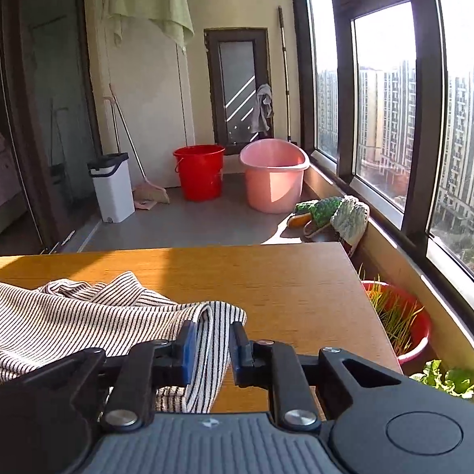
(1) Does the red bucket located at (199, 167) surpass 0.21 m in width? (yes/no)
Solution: yes
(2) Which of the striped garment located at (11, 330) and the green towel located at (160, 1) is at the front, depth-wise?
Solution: striped garment
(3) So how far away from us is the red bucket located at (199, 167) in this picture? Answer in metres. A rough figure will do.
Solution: 1.9
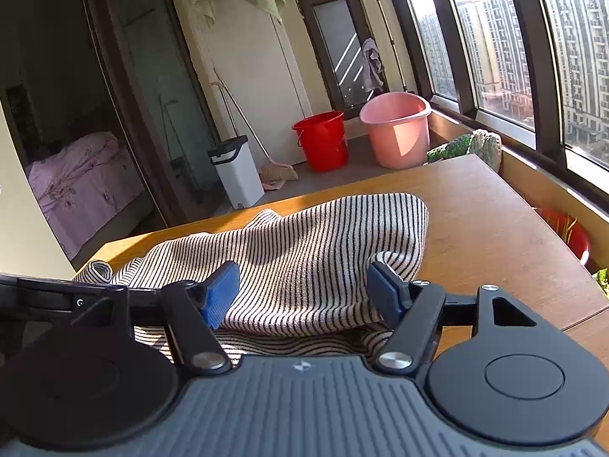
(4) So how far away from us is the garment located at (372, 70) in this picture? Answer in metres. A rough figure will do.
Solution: 2.0
